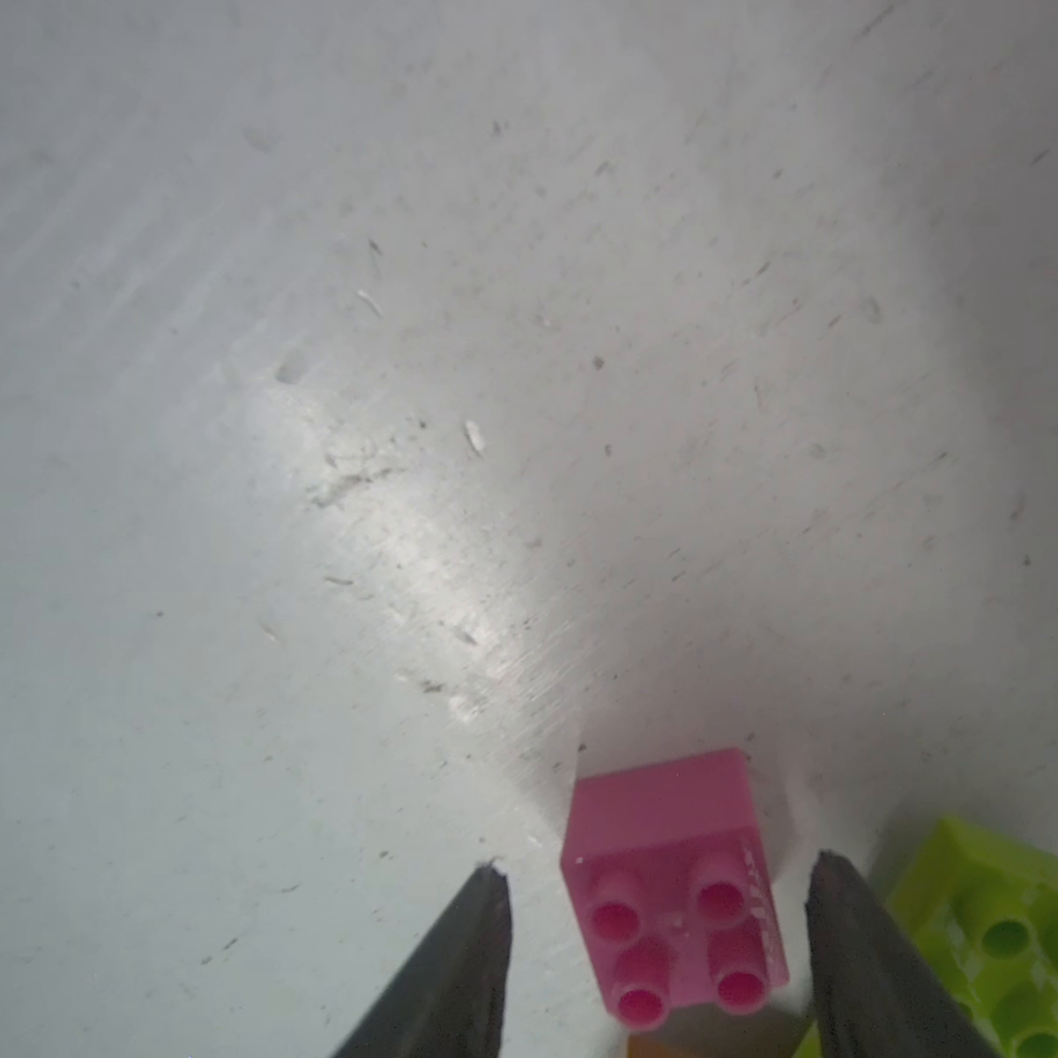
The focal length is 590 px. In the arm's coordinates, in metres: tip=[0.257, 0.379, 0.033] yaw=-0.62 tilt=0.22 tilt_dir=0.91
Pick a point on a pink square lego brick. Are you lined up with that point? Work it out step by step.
Pink square lego brick: pixel (674, 898)
Spot straight below the gripper: (624, 883)
Offset right in the picture ≈ 0.008 m
Offset up in the picture ≈ -0.002 m
Picture right, in the arm's axes = (cos(yaw), sin(yaw)) = (cos(-0.62), sin(-0.62)) = (0.814, -0.581)
Picture up, in the arm's axes = (-sin(yaw), cos(yaw)) = (0.581, 0.814)
Move = offset right * picture right + offset up * picture up = 0.008 * (0.814, -0.581) + (-0.002) * (0.581, 0.814) = (0.005, -0.006) m
New position = tip + move = (0.257, 0.379) + (0.005, -0.006) = (0.262, 0.373) m
Distance to move = sqrt(0.005^2 + (-0.006)^2) = 0.008 m
Lined up (within 0.02 m)? 0.008 < 0.02, so yes
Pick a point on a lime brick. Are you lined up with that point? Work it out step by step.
Lime brick: pixel (1015, 924)
Spot straight below the gripper: (624, 883)
Offset right in the picture ≈ 0.062 m
Offset up in the picture ≈ -0.006 m
Picture right, in the arm's axes = (cos(yaw), sin(yaw)) = (cos(-0.62), sin(-0.62)) = (0.814, -0.581)
Picture up, in the arm's axes = (-sin(yaw), cos(yaw)) = (0.581, 0.814)
Move = offset right * picture right + offset up * picture up = 0.062 * (0.814, -0.581) + (-0.006) * (0.581, 0.814) = (0.047, -0.041) m
New position = tip + move = (0.257, 0.379) + (0.047, -0.041) = (0.304, 0.338) m
Distance to move = sqrt(0.047^2 + (-0.041)^2) = 0.062 m
Lined up (within 0.02 m)? 0.062 >= 0.02, so no
